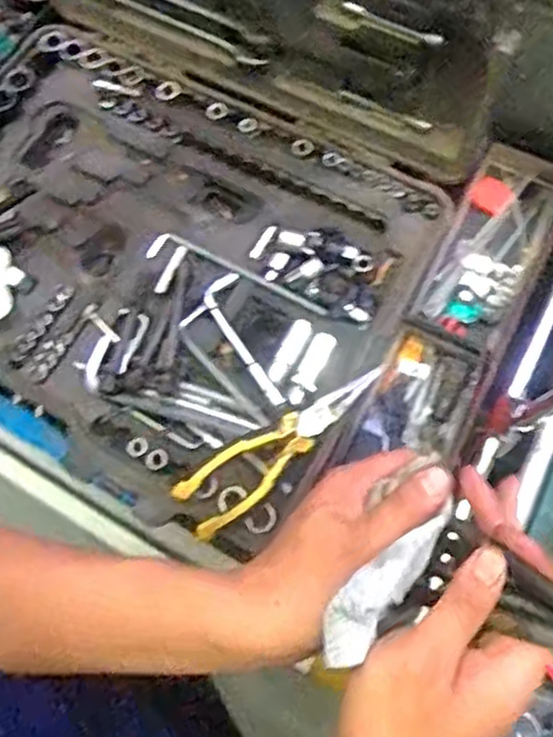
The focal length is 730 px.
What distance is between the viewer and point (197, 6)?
67.4cm

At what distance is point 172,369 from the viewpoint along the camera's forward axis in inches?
25.27

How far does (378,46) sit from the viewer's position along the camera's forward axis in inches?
23.56

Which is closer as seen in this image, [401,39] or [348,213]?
[401,39]

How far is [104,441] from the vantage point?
643 mm

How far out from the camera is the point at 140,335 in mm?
658

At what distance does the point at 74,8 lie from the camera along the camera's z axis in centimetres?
73.7

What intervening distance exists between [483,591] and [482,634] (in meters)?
0.02

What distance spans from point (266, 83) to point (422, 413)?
351 mm

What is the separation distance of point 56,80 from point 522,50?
48.3 centimetres

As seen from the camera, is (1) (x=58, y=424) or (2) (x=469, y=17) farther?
(1) (x=58, y=424)

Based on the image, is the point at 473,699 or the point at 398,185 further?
the point at 398,185

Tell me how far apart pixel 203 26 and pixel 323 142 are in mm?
172

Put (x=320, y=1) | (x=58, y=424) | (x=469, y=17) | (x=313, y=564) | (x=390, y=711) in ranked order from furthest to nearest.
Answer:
1. (x=58, y=424)
2. (x=320, y=1)
3. (x=469, y=17)
4. (x=313, y=564)
5. (x=390, y=711)

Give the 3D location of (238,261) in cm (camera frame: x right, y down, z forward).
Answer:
(-3.4, -10.2, 67.4)

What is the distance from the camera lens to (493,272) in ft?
2.20

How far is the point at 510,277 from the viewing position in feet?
2.21

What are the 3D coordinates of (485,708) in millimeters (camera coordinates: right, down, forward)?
(100, 154, 382)

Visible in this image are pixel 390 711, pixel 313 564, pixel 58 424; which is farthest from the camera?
pixel 58 424

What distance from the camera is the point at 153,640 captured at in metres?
0.45

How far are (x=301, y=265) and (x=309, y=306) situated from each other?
40mm

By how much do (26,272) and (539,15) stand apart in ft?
1.66

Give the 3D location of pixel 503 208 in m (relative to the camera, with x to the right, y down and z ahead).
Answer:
(0.221, -0.156, 0.682)
